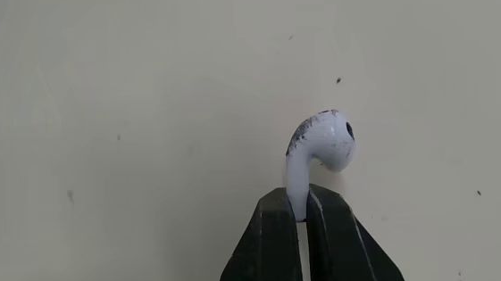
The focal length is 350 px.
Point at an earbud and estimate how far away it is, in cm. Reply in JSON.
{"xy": [325, 138], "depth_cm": 8.5}
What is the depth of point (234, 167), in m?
0.110
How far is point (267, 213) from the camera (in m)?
0.078
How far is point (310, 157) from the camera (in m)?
0.088
